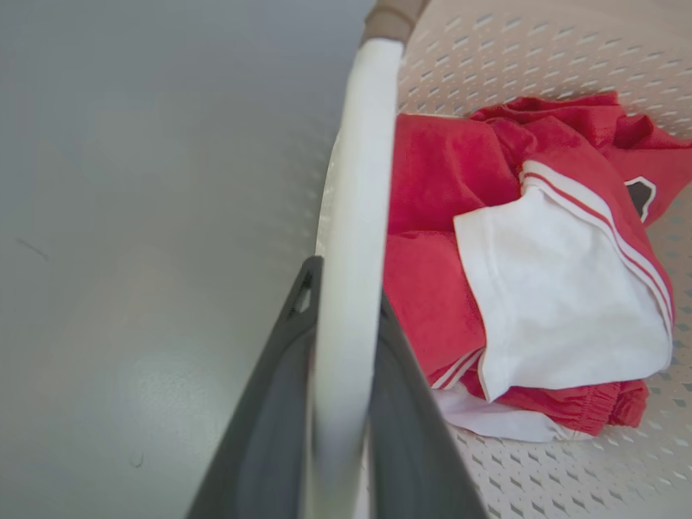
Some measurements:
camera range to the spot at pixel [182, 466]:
21.5 cm
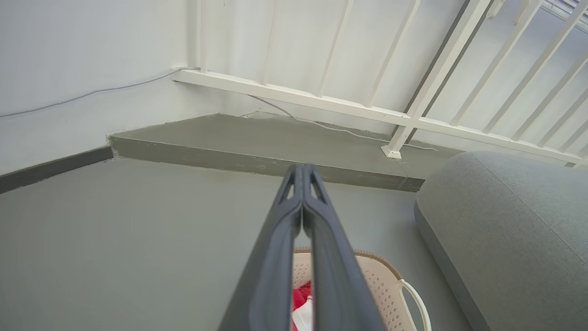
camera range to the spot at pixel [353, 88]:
102.6 cm
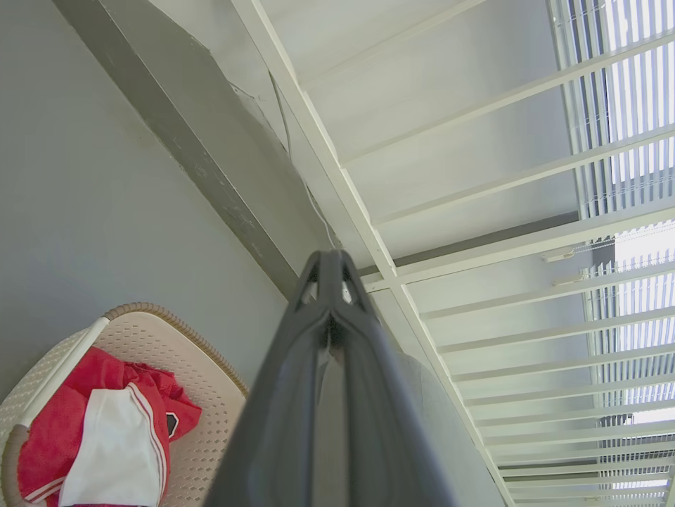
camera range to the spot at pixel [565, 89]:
76.0 cm
